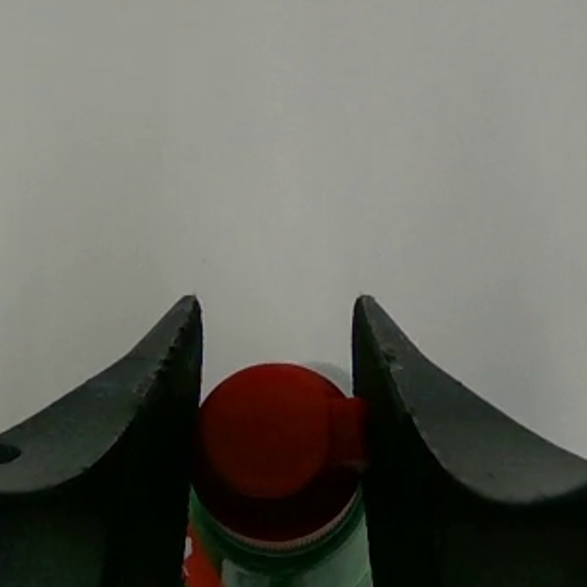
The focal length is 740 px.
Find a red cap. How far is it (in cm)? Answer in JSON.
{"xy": [283, 432], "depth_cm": 11.0}
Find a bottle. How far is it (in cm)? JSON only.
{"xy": [279, 582], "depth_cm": 12.3}
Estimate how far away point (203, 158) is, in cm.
42.6
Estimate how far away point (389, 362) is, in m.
0.109
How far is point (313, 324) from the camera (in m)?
0.386
